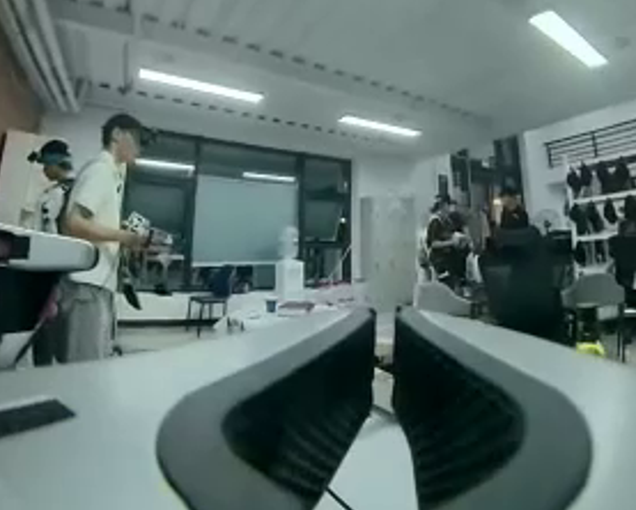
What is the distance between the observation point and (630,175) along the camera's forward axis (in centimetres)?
258.5

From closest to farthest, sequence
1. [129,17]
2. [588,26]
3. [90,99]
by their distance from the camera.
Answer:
[588,26] < [129,17] < [90,99]

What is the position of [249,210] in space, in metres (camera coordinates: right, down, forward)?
(-1.016, -0.628, 5.166)

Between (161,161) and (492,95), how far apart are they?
180.61 inches

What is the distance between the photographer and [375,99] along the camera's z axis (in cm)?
373.6

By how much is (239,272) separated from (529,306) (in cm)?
393.6

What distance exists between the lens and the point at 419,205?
5165 millimetres

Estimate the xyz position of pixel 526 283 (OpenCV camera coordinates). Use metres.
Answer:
(1.436, 0.274, 2.221)

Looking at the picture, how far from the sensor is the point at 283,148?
199.96 inches

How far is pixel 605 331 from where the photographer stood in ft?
8.408

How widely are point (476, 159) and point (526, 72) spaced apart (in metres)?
1.686

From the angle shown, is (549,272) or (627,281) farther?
(627,281)

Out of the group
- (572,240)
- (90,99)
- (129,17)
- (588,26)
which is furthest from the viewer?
(90,99)

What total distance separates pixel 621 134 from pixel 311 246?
4473 millimetres

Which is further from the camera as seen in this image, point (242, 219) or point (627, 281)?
point (242, 219)

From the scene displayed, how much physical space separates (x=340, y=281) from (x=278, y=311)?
3.389 m

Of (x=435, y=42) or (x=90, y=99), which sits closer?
(x=435, y=42)

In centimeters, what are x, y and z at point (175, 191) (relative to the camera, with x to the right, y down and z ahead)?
(-202.0, -80.4, 484.9)

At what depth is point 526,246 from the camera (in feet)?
7.285

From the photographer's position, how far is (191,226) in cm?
492.3

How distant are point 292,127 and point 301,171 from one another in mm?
677

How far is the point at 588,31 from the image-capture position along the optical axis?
1.998 m

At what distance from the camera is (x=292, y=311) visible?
6.752 ft
